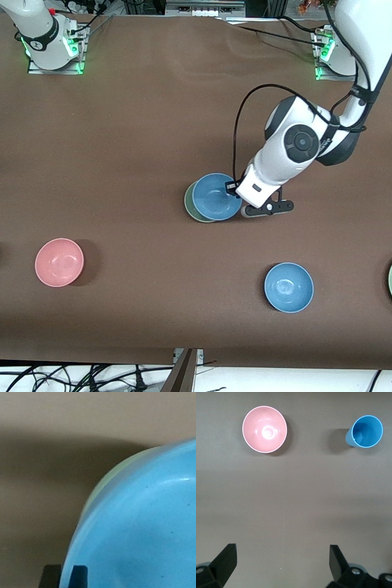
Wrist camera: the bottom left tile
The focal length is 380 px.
What's the as-the-crow-flies distance from pixel (152, 450) to pixel (139, 422) in cm? Digits only.
8.5
What's the as-the-crow-flies distance from pixel (142, 577) to pixel (141, 520) in cm? Digits only.
3.2
What's the as-the-crow-flies distance from pixel (98, 436) to pixel (96, 464) in cm? Digits only.
2.0
What's the depth of pixel (148, 484) in this frame in cm? Digits only.
18.5
What's the camera depth reading for pixel (96, 464) in cm? Digits only.
26.8
Could you estimate how far pixel (141, 520) is from the camera in cm? Digits only.
19.2
If I'm looking through this camera, how far away is pixel (98, 436) in cm? Digits only.
26.2
